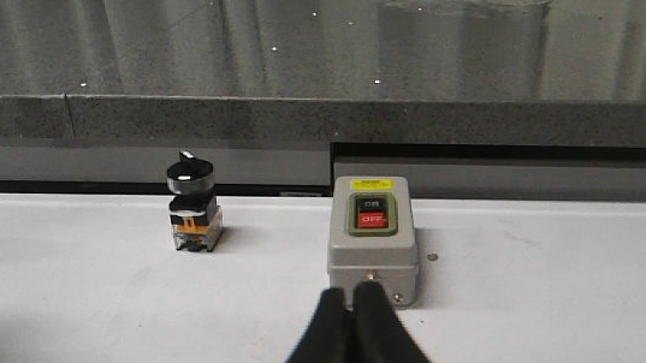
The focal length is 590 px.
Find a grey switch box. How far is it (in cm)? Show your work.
Location: (372, 243)
Edges: (330, 241), (415, 241)
Size in the image = 415 - 330 = 85 px
True size ≈ 5.5 cm
Distance from the camera = focal length · true size / size in the image = 590 · 5.5 / 85 = 38.2 cm
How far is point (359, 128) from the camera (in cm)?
49.7
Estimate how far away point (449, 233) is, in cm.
48.0
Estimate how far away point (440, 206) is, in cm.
52.0
